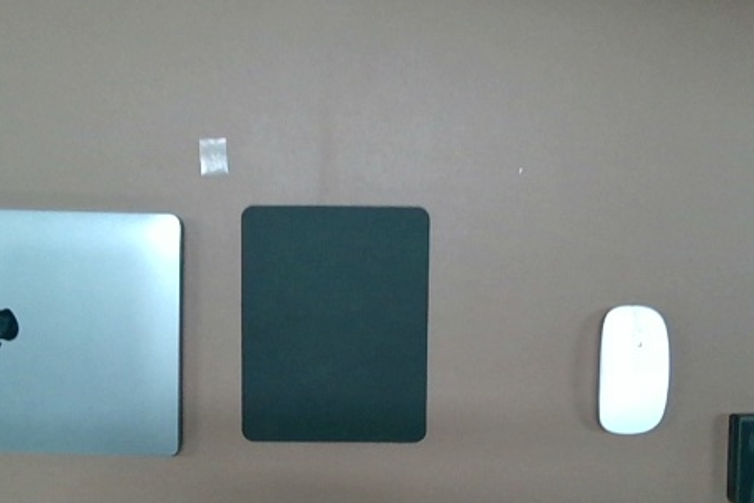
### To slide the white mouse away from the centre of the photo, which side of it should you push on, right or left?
left

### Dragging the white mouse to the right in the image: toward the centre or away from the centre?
away from the centre

